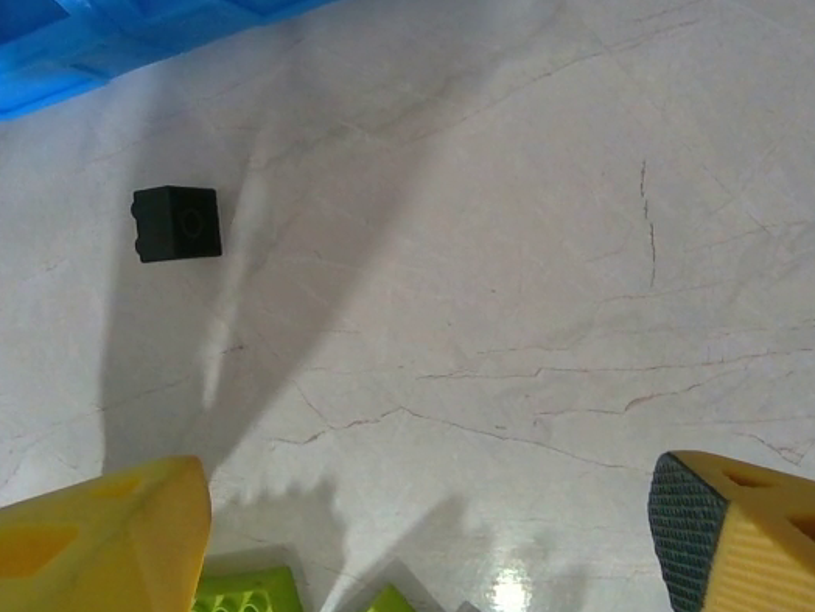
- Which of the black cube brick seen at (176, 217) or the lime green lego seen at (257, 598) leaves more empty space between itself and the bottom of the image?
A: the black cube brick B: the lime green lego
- A
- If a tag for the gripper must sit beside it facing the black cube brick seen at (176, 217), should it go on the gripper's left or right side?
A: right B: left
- B
